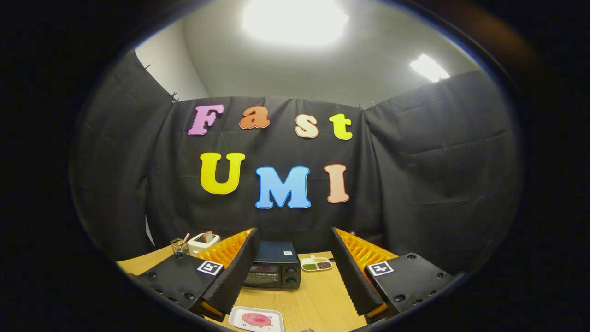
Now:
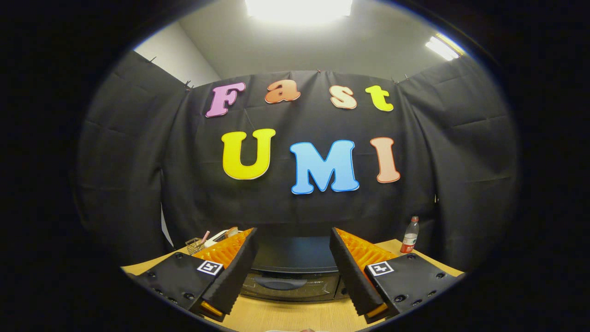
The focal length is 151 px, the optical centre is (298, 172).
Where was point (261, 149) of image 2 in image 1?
[232, 170]
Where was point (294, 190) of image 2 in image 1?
[257, 205]
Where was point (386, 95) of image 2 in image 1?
[348, 123]
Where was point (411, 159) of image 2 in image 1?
[362, 183]
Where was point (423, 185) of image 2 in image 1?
[371, 204]
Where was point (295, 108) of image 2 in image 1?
[264, 135]
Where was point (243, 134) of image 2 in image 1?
[218, 156]
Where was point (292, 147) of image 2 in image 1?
[258, 170]
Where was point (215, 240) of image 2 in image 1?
[195, 240]
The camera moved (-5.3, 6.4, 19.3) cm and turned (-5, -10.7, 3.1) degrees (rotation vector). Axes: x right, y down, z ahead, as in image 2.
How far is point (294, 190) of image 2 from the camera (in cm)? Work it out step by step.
In image 1: (257, 205)
Lens distortion: too large to triangulate
Depth ≈ 77.5 cm
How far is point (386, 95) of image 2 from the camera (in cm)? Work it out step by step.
In image 1: (348, 123)
Lens distortion: too large to triangulate
Depth ≈ 91.2 cm
